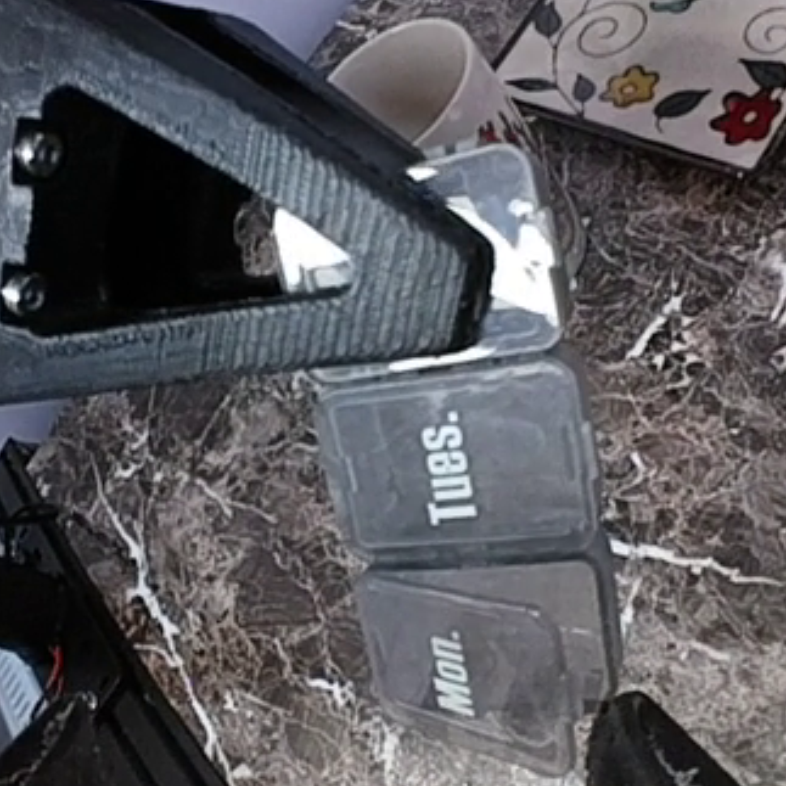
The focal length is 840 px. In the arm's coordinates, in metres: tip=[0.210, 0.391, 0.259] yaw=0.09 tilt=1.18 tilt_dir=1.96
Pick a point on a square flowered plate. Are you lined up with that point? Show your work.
Square flowered plate: pixel (702, 79)
Going straight down, the gripper lands at: (488, 761)
Gap right in the image: about 0.069 m
Gap up in the image: about 0.337 m
Image right, in the arm's axes = (cos(yaw), sin(yaw)) = (cos(0.09), sin(0.09)) = (0.996, 0.090)
Image up, in the arm's axes = (-sin(yaw), cos(yaw)) = (-0.090, 0.996)
Move = gap right * image right + gap up * image up = 0.069 * (0.996, 0.090) + 0.337 * (-0.090, 0.996) = (0.038, 0.342) m
New position = tip + move = (0.210, 0.391) + (0.038, 0.342) = (0.248, 0.733) m
Distance to move = sqrt(0.038^2 + 0.342^2) = 0.344 m
Lined up (within 0.02 m)? 0.344 >= 0.02, so no
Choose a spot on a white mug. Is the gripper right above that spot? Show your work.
White mug: pixel (422, 79)
Going straight down, the gripper lands at: (488, 761)
Gap right in the image: about -0.053 m
Gap up in the image: about 0.313 m
Image right, in the arm's axes = (cos(yaw), sin(yaw)) = (cos(0.09), sin(0.09)) = (0.996, 0.090)
Image up, in the arm's axes = (-sin(yaw), cos(yaw)) = (-0.090, 0.996)
Move = gap right * image right + gap up * image up = -0.053 * (0.996, 0.090) + 0.313 * (-0.090, 0.996) = (-0.081, 0.307) m
New position = tip + move = (0.210, 0.391) + (-0.081, 0.307) = (0.129, 0.698) m
Distance to move = sqrt((-0.081)^2 + 0.307^2) = 0.318 m
Lined up (within 0.02 m)? 0.318 >= 0.02, so no
